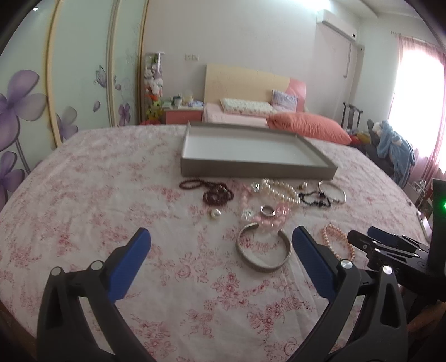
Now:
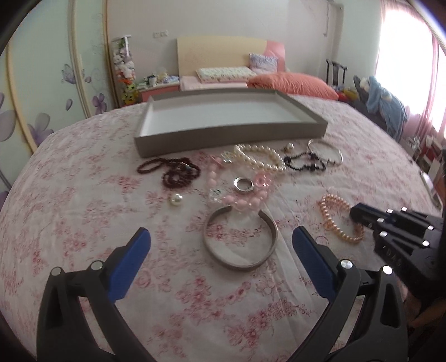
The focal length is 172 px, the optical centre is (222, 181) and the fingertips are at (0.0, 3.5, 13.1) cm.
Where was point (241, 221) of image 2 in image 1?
[264, 237]
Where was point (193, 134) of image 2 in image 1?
[230, 165]
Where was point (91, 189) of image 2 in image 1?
[133, 192]
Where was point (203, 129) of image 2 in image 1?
[237, 162]
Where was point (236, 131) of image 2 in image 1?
[263, 167]
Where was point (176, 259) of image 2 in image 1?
[213, 259]
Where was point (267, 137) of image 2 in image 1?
[286, 175]
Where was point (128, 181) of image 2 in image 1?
[170, 192]
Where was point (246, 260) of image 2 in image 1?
[267, 264]
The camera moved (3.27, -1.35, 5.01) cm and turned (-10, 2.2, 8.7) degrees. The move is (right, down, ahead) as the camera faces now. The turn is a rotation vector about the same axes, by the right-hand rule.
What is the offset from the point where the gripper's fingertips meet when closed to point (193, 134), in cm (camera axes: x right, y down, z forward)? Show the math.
Same point in image 1: (230, 165)
Lens distortion: small
Corrected for the turn = (230, 165) rotated by (10, -2.2, -8.7) degrees = (219, 133)
Parallax in x = 219 - 193 = 26 px
Pixels from centre = 219 - 222 = -3 px
Depth = (focal length * move right - pixels from centre * move ahead) / parallax = (172 * 3.27 - (-3) * 5.01) / 26 = (562.44 - (-15.03)) / 26 = 577.47 / 26 = 22.2 cm
Right of the camera ≈ -3.9 cm
Down from the camera ≈ -6.3 cm
Offset = (right, down, depth) - fingertips = (-3.9, -6.3, 22.2) - (0.0, 3.5, 13.1) = (-3.9, -9.8, 9.1) cm
Would closing now pinch that exact spot? no
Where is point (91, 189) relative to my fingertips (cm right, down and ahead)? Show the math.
Same point in image 1: (133, 192)
Lens distortion: too large to triangulate
Depth by eye ≈ 17.9 cm
Right of the camera ≈ -17.4 cm
Down from the camera ≈ 1.0 cm
Offset = (right, down, depth) - fingertips = (-17.4, 1.0, 17.9) - (0.0, 3.5, 13.1) = (-17.4, -2.5, 4.8) cm
Would closing now pinch that exact spot? no
